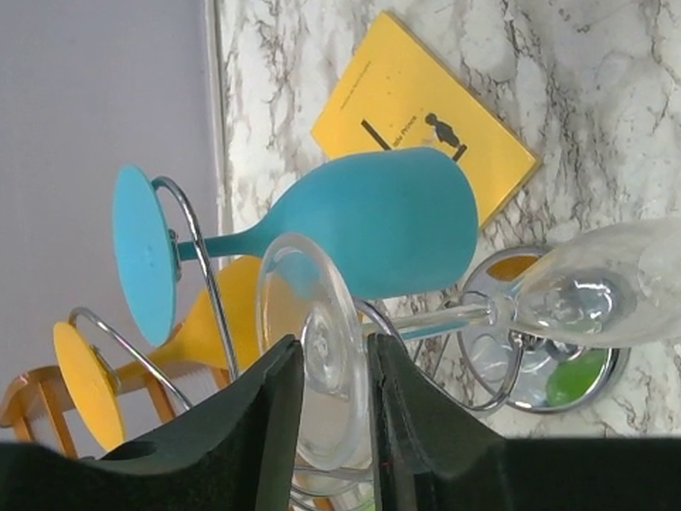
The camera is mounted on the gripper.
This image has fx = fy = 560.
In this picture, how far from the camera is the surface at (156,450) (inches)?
About 2.9 in from the camera.
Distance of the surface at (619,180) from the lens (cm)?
The surface at (619,180) sits about 41.4 cm away.
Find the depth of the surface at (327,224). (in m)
It's about 0.263 m away.
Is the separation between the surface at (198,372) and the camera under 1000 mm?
Yes
